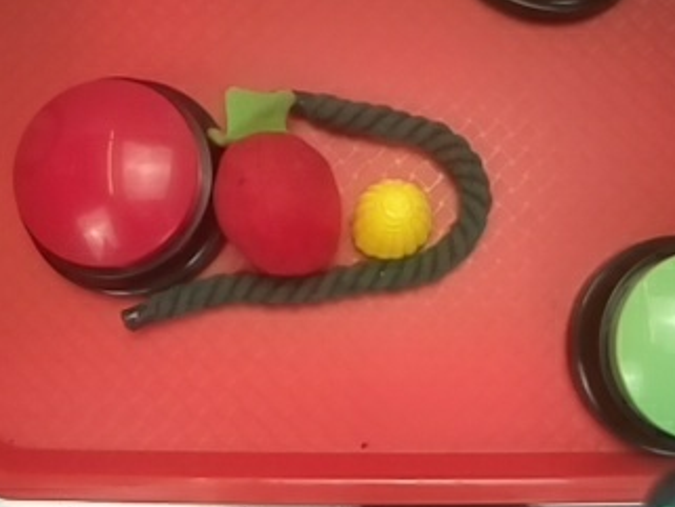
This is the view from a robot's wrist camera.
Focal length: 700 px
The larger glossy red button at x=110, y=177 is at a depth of 25.5 centimetres.
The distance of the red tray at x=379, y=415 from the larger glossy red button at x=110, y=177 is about 13.5 centimetres.
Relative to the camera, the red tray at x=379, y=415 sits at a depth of 27.5 centimetres.
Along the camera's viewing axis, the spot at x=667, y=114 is 28.9 centimetres out.
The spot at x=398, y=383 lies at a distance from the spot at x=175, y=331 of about 9.3 centimetres.
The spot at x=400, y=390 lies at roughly 27.6 centimetres from the camera.
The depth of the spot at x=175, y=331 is 28.5 centimetres.
